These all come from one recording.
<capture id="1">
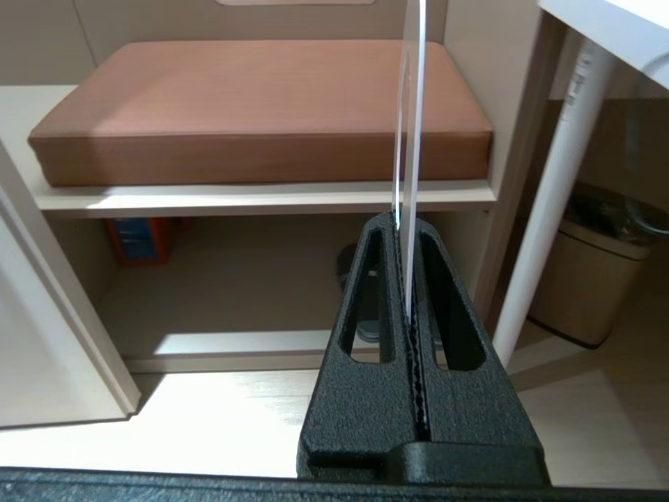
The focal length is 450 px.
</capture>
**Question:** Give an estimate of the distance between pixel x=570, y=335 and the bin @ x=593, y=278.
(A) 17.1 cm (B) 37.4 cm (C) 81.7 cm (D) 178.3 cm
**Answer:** A

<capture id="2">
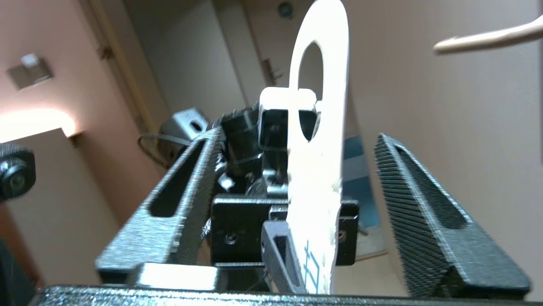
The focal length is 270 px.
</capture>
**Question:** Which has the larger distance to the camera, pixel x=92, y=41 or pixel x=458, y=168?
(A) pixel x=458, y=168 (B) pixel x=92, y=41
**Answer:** B

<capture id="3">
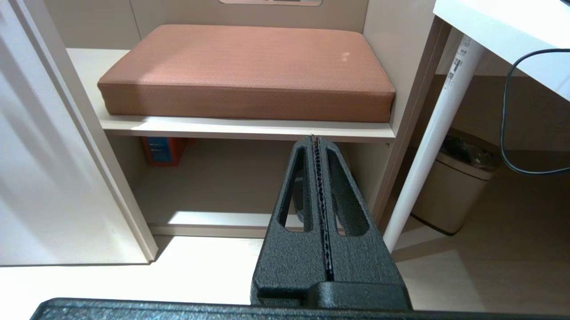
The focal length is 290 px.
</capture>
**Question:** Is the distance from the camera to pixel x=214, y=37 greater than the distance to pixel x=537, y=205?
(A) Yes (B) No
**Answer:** B

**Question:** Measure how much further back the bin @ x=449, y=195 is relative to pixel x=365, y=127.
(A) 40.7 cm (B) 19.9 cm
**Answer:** B

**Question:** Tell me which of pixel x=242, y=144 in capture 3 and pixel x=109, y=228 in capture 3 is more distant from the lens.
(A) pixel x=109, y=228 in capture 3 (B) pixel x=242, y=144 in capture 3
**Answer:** B

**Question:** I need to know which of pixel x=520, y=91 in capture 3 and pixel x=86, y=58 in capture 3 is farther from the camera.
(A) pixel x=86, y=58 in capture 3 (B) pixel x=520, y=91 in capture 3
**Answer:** B

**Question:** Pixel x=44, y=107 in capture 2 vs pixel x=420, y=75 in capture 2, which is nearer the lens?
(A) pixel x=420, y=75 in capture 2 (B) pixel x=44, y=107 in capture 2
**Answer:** A

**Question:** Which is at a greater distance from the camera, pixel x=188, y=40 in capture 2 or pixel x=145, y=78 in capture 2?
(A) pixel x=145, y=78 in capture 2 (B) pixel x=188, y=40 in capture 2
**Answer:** B

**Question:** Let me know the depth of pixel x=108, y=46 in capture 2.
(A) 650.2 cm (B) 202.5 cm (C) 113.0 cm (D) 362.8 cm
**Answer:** C

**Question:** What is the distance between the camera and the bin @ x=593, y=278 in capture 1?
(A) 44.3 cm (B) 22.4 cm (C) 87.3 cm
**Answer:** C

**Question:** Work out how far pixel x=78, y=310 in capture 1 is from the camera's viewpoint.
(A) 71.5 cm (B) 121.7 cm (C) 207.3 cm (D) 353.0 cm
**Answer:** A

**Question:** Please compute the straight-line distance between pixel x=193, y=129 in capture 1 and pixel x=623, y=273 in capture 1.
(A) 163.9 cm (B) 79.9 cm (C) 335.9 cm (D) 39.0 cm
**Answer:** B

